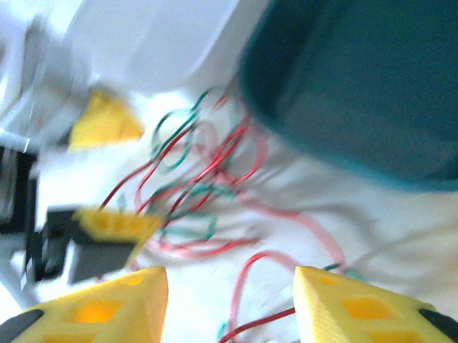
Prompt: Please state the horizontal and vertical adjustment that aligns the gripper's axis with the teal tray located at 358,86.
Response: 101 mm to the right / 39 mm up.

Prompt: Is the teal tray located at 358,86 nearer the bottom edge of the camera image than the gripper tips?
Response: No.

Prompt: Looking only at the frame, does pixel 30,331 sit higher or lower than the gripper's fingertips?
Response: Lower.

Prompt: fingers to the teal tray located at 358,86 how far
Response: 193 mm.

